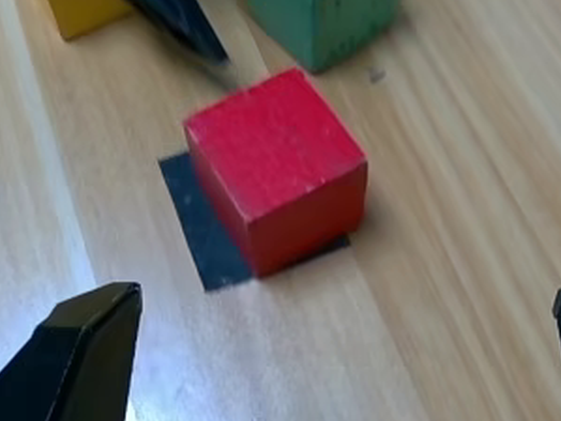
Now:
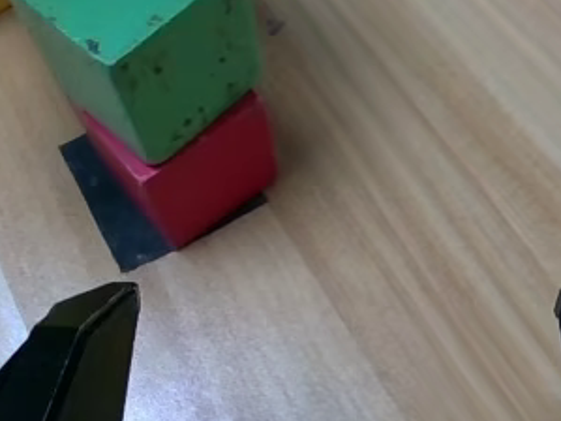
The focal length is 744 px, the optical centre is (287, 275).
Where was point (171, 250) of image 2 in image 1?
[254, 278]
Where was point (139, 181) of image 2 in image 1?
[244, 217]
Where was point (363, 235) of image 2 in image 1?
[434, 291]
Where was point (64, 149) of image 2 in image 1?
[163, 164]
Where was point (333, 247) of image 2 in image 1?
[405, 298]
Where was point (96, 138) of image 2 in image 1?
[204, 166]
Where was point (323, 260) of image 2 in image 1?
[395, 309]
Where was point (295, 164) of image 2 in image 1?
[378, 212]
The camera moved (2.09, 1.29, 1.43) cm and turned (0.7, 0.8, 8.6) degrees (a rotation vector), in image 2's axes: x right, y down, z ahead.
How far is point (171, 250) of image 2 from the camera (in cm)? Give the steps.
Same point in image 1: (254, 278)
Lens distortion: small
Corrected for the turn = (254, 278) rotated by (-0.7, -0.8, -8.6) degrees = (245, 293)
Disparity in x = 245 − 171 = 74 px
Pixels from centre = 245 − 287 = -42 px
Depth = (focal length × move right − pixels from centre × move ahead) / disparity = (744 × 2.09 − (-42) × 1.43) / 74 = (1554.96 − (-60.06)) / 74 = 1615.02 / 74 = 21.8 cm
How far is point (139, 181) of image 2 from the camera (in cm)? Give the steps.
Same point in image 1: (244, 217)
Lens distortion: small
Corrected for the turn = (244, 217) rotated by (-0.7, -0.8, -8.6) degrees = (226, 234)
Disparity in x = 226 − 139 = 87 px
Pixels from centre = 226 − 287 = -61 px
Depth = (focal length × move right − pixels from centre × move ahead) / disparity = (744 × 2.09 − (-61) × 1.43) / 87 = (1554.96 − (-87.23)) / 87 = 1642.19 / 87 = 18.9 cm
